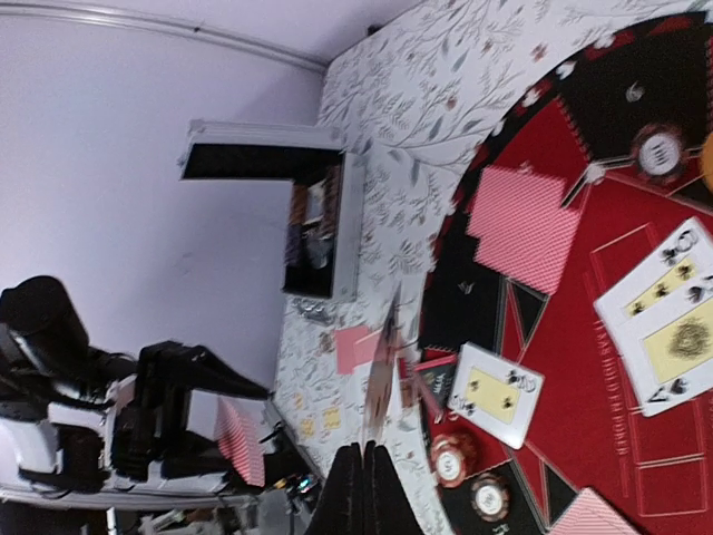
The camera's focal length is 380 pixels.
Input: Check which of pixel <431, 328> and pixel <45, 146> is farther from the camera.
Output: Pixel <45, 146>
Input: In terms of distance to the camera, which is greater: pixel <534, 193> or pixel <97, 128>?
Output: Pixel <97, 128>
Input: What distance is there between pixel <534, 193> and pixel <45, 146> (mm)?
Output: ~760 mm
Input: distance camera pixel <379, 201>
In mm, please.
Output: ~476 mm
